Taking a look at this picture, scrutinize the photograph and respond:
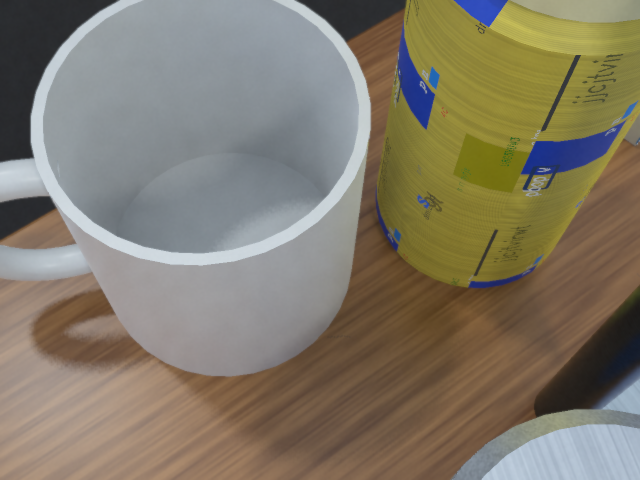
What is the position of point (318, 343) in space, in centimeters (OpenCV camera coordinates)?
(-0.1, 3.4, 28.5)

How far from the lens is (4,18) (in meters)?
0.596

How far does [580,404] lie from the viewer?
24.4cm

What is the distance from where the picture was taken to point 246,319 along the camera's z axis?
0.770 feet

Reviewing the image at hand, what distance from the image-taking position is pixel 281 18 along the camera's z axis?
0.237 m

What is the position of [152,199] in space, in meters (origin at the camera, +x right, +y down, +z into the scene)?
(-0.059, -0.014, 0.302)

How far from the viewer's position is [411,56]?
0.213 m

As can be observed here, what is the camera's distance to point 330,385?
10.98 inches

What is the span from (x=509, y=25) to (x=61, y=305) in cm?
18.2

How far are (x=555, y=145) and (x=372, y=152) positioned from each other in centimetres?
11.7

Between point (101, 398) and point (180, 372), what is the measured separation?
2.6 cm

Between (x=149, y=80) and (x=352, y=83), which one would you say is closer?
(x=352, y=83)

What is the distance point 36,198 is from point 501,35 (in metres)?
0.673

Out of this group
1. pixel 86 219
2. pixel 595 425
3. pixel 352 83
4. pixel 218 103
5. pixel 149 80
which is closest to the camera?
pixel 595 425

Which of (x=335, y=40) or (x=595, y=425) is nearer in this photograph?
(x=595, y=425)

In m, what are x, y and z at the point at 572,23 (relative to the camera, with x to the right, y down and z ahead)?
(0.051, -0.044, 0.173)

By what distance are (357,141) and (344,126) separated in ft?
0.113

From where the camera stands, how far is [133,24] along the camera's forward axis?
0.778ft

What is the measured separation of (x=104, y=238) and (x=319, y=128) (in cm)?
9.2

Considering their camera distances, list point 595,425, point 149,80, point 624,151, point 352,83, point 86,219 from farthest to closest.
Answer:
1. point 624,151
2. point 149,80
3. point 352,83
4. point 86,219
5. point 595,425

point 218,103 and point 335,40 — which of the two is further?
point 218,103

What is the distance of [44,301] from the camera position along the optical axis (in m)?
0.289

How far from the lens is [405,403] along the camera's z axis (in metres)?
0.277
